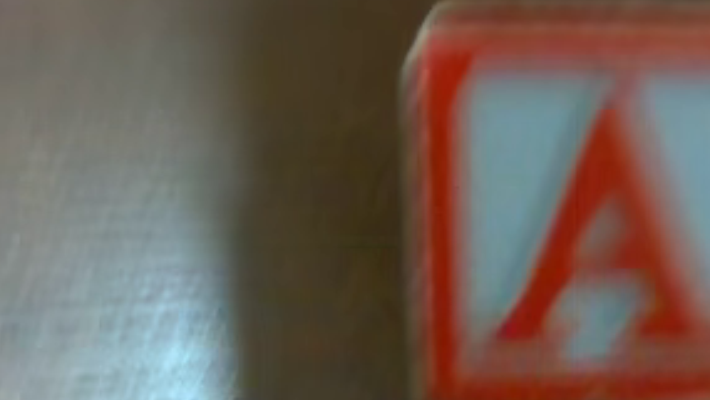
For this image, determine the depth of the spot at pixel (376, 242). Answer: It's 9.1 cm away.
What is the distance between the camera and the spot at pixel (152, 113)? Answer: The depth is 9.1 cm.
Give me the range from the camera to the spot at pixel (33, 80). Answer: The depth is 9.2 cm.
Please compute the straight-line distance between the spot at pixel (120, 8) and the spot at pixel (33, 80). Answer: Looks like 1.2 cm.
